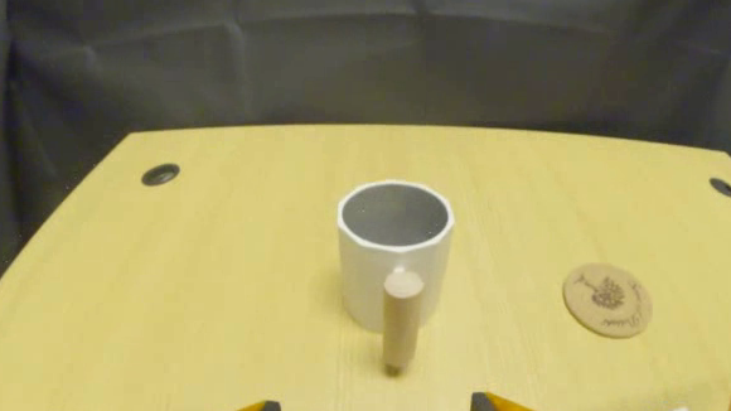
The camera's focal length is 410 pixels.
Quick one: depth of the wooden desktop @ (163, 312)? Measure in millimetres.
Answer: Approximately 319 millimetres.
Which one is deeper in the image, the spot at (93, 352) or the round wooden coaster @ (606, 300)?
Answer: The round wooden coaster @ (606, 300).
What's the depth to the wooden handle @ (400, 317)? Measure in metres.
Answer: Approximately 0.224 metres.
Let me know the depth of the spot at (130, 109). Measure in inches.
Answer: Approximately 27.0 inches.
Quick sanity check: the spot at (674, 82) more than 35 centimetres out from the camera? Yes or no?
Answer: Yes.
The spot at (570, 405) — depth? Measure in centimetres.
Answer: Approximately 23.7 centimetres.
